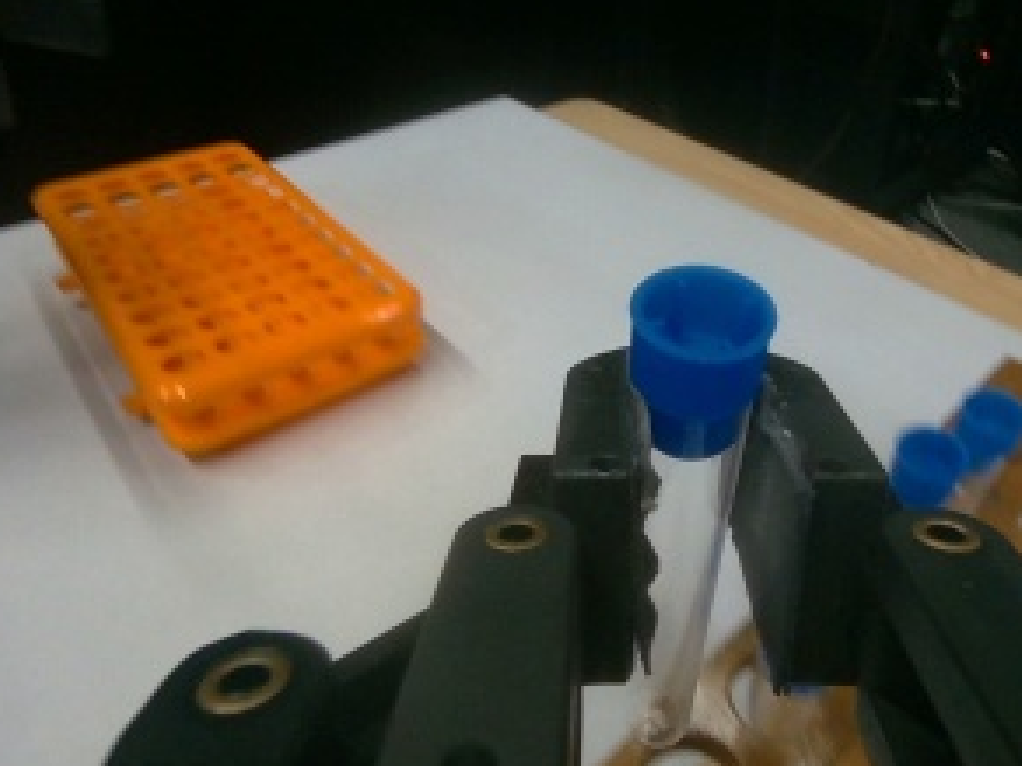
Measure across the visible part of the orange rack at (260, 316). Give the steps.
Real size ≈ 12.4 cm
Opposite edges: (107, 329), (340, 224)
Size in pixels = sqrt((340 - 107)^2 + (329 - 224)^2) = 256 px
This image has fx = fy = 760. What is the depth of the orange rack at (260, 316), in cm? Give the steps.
Depth = focal length * real size / size in pixels = 760 * 12.4 / 256 = 36.8 cm
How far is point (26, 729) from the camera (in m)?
0.247
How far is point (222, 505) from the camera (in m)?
0.322
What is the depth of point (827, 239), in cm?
55.0
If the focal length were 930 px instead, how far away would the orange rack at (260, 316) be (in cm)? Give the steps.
Depth = focal length * real size / size in pixels = 930 * 12.4 / 256 = 45.0 cm
